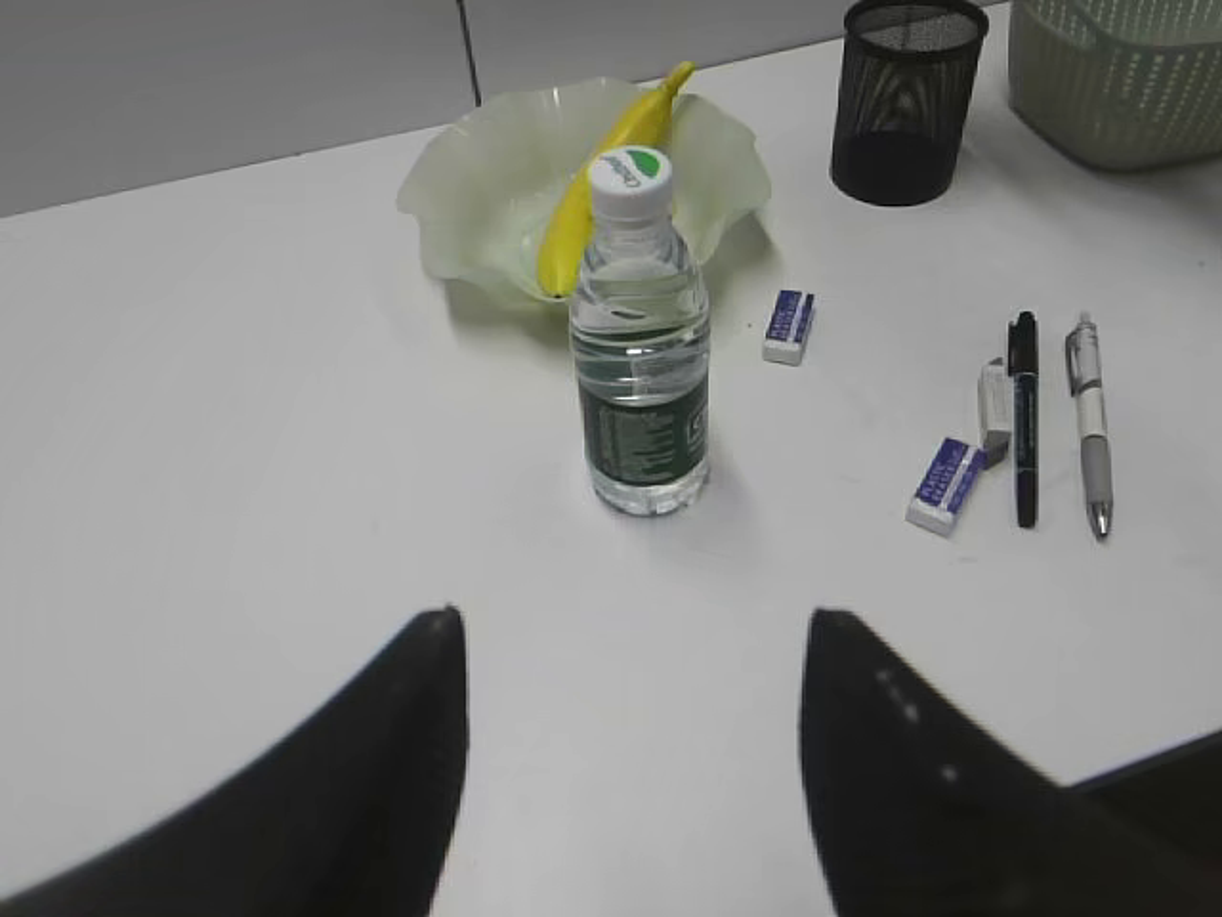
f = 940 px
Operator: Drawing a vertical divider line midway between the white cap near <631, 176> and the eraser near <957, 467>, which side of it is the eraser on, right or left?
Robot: right
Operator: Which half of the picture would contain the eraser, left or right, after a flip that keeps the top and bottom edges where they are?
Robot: left
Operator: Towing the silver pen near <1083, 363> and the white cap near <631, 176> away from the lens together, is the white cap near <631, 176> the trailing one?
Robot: yes
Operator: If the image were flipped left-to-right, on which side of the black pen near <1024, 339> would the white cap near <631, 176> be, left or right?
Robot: right
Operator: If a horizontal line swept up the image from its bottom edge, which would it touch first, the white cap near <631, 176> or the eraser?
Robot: the eraser
